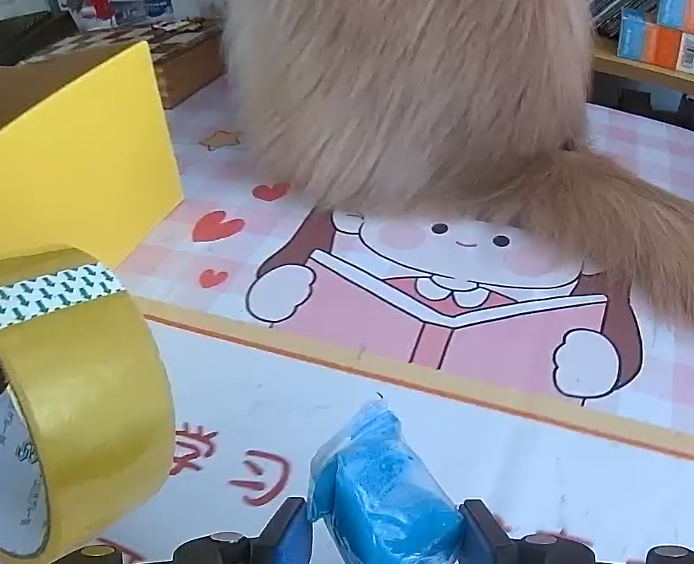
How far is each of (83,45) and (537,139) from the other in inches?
21.27

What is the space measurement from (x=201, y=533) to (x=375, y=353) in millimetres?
114

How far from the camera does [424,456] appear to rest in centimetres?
23.0

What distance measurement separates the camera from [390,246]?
336 millimetres

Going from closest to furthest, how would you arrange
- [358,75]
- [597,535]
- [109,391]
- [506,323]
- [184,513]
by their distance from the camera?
[109,391] → [597,535] → [184,513] → [506,323] → [358,75]

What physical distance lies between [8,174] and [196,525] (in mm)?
186

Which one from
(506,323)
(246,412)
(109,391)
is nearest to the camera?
(109,391)

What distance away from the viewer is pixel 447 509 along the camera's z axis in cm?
12.0

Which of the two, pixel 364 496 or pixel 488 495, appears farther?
pixel 488 495

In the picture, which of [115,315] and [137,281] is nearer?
[115,315]

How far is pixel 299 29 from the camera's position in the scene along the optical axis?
0.321 metres

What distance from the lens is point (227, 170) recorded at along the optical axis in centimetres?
41.7

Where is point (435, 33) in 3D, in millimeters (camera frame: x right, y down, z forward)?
(45, -135, 300)

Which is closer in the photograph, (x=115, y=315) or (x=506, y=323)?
(x=115, y=315)

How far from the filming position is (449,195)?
1.160 ft

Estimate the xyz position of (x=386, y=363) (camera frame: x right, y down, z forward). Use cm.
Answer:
(1.8, 3.7, 27.0)

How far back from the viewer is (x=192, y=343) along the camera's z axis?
0.289 metres

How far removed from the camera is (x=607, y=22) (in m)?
0.507

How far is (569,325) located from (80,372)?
9.20 inches

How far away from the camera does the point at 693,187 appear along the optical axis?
376mm

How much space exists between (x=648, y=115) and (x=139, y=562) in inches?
27.95

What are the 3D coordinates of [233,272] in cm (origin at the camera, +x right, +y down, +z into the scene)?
(-6.4, -0.6, 32.9)

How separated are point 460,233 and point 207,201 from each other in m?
0.167
